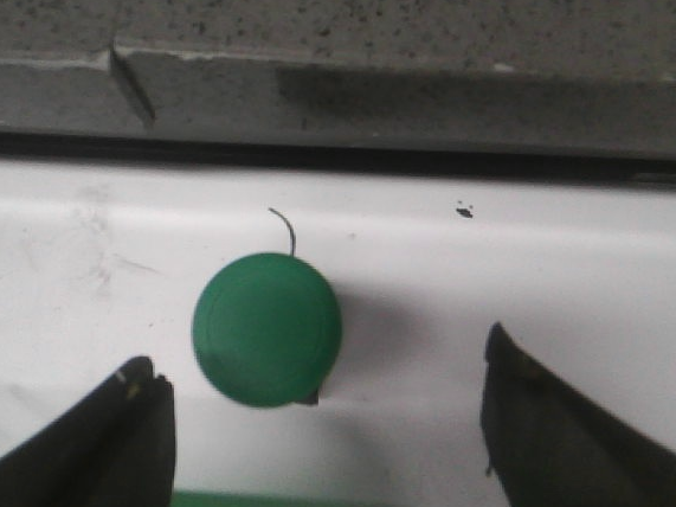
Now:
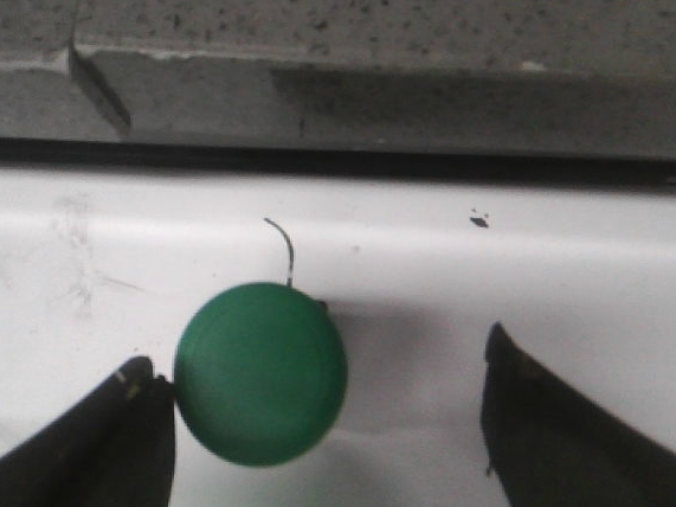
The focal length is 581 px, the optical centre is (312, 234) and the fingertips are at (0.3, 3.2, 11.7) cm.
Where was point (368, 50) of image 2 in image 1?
[364, 53]
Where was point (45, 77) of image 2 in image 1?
[88, 74]
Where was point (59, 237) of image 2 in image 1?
[82, 224]
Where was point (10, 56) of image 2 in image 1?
[59, 56]
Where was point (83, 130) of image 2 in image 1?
[114, 123]
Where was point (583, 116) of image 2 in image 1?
[548, 113]
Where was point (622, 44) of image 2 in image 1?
[579, 49]
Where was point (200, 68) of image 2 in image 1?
[220, 67]
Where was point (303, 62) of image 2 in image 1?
[309, 63]
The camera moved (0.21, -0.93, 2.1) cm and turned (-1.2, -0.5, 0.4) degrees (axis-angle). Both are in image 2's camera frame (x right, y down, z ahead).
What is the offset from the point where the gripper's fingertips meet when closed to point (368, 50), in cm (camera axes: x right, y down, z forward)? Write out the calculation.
Match in image 1: (364, 53)
Lens distortion: small
Corrected for the turn = (364, 53) rotated by (1.2, 0.5, -0.4) degrees = (368, 39)
Disparity in y = 39 - 50 = -11 px
Pixels from centre = 39 - 234 = -195 px
Depth = (focal length × move down - pixels from centre × move ahead) / disparity = (581 × (-0.93) - (-195) × 2.1) / (-11) = (-540.33 - (-409.5)) / (-11) = -130.83 / (-11) = 11.9 cm
Right of the camera = (x - centre x) × depth / focal length = (368 - 312) × 11.9 / 581 = 1.1 cm
Down from the camera = (y - centre y) × depth / focal length = (50 - 234) × 11.9 / 581 = -3.8 cm
From the fingertips = (right, down, depth) - fingertips = (1.1, -3.8, 11.9) - (0.3, 3.2, 11.7) = (0.8, -7.0, 0.2) cm
Between the fingers? no
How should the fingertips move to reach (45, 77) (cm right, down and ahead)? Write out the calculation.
Match in image 1: (88, 74)
Lens distortion: small
Corrected for the turn = (88, 74) rotated by (1.2, 0.5, -0.4) degrees = (91, 63)
Disparity in x = 91 - 45 = 46 px
Pixels from centre = 91 - 312 = -221 px
Depth = (focal length × move right - pixels from centre × move ahead) / disparity = (581 × 0.21 - (-221) × 2.1) / 46 = (122.01 - (-464.1)) / 46 = 586.11 / 46 = 12.7 cm
Right of the camera = (x - centre x) × depth / focal length = (45 - 312) × 12.7 / 581 = -5.8 cm
Down from the camera = (y - centre y) × depth / focal length = (77 - 234) × 12.7 / 581 = -3.4 cm
From the fingertips = (right, down, depth) - fingertips = (-5.8, -3.4, 12.7) - (0.3, 3.2, 11.7) = (-6.1, -6.6, 1.0) cm
Between the fingers? no
